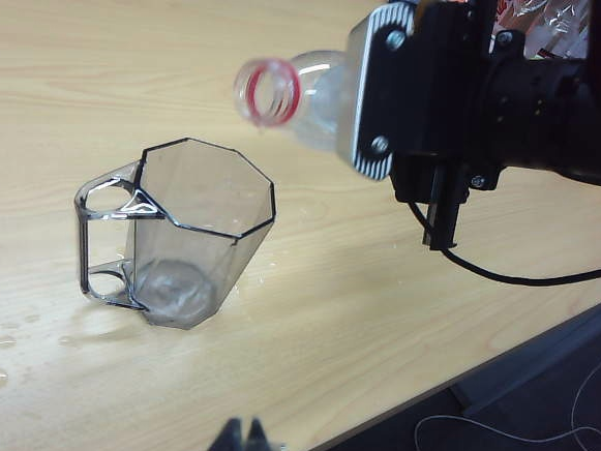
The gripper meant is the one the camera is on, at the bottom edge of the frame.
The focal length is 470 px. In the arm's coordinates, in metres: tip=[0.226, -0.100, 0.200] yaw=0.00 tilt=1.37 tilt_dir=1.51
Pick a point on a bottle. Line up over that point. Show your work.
Bottle: at (292, 95)
Going straight down, the gripper lands: below the image
Error right in the image ≈ 0.011 m
Error up in the image ≈ 0.198 m
Image right, in the arm's axes = (cos(yaw), sin(yaw)) = (cos(0.00), sin(0.00)) = (1.000, 0.000)
Image up, in the arm's axes = (-sin(yaw), cos(yaw)) = (0.000, 1.000)
Move = error right × image right + error up × image up = 0.011 × (1.000, 0.000) + 0.198 × (0.000, 1.000) = (0.011, 0.198) m
Target = tip + move = (0.226, -0.100) + (0.011, 0.198) = (0.237, 0.098) m
Length of the move = √(0.011² + 0.198²) = 0.198 m
Lined up already (within 0.02 m)? 0.198 ≥ 0.02, so no
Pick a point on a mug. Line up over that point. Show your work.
Mug: at (200, 211)
Going straight down, the gripper lands: below the image
Error right in the image ≈ -0.021 m
Error up in the image ≈ 0.206 m
Image right, in the arm's axes = (cos(yaw), sin(yaw)) = (cos(0.00), sin(0.00)) = (1.000, 0.000)
Image up, in the arm's axes = (-sin(yaw), cos(yaw)) = (0.000, 1.000)
Move = error right × image right + error up × image up = -0.021 × (1.000, 0.000) + 0.206 × (0.000, 1.000) = (-0.021, 0.206) m
Target = tip + move = (0.226, -0.100) + (-0.021, 0.206) = (0.205, 0.106) m
Length of the move = √((-0.021)² + 0.206²) = 0.207 m
Lined up already (within 0.02 m)? 0.207 ≥ 0.02, so no
